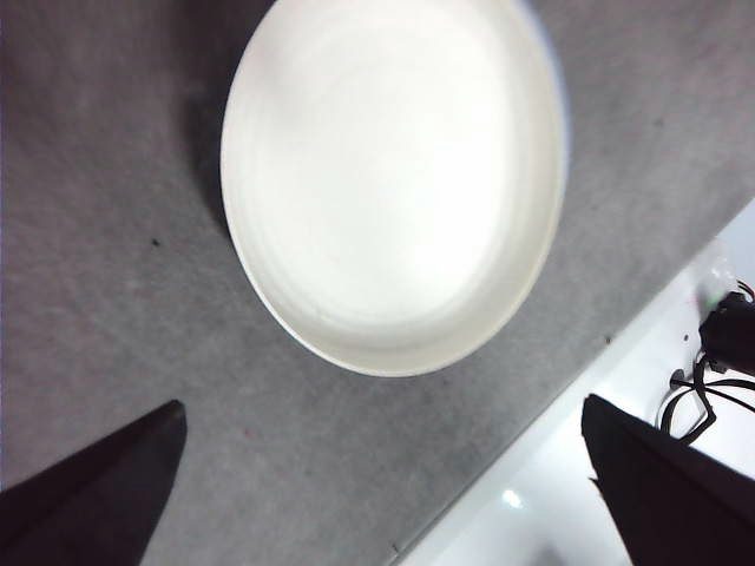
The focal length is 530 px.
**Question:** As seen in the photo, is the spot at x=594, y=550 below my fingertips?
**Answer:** yes

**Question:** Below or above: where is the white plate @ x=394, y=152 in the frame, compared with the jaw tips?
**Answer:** above

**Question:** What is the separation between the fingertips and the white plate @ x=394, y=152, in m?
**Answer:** about 0.188 m

